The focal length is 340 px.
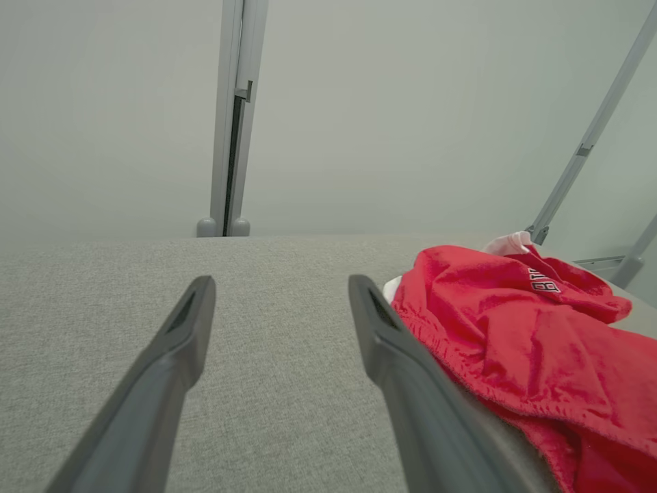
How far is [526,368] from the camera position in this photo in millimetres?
225

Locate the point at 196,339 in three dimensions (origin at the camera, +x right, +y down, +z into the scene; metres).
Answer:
(-0.032, 0.023, 0.079)

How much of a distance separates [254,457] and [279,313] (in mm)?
114

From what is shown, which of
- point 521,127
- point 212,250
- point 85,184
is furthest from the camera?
point 521,127

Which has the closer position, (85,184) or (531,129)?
(85,184)

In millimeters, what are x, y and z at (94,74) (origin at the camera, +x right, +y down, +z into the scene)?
(-347, -258, 467)

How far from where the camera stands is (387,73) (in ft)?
2.226

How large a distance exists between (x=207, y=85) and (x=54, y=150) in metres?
0.266

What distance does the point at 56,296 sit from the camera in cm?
22.3

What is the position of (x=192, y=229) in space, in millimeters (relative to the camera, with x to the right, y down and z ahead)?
(-278, -35, 667)

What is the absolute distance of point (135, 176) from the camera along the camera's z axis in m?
0.564

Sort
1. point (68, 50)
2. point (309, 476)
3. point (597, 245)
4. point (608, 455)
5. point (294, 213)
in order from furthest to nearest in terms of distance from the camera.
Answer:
point (597, 245)
point (294, 213)
point (68, 50)
point (608, 455)
point (309, 476)

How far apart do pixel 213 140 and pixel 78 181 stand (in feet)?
0.789

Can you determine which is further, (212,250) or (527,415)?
(212,250)

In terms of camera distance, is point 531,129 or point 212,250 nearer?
point 212,250

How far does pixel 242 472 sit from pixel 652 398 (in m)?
0.255

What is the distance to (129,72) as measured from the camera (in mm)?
487

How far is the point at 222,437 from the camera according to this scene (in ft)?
0.531

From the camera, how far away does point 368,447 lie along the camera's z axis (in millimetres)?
180

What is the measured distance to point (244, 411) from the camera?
0.178m

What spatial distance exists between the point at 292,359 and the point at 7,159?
572mm

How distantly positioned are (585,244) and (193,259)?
1.509 m

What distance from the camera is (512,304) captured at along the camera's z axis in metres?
0.280
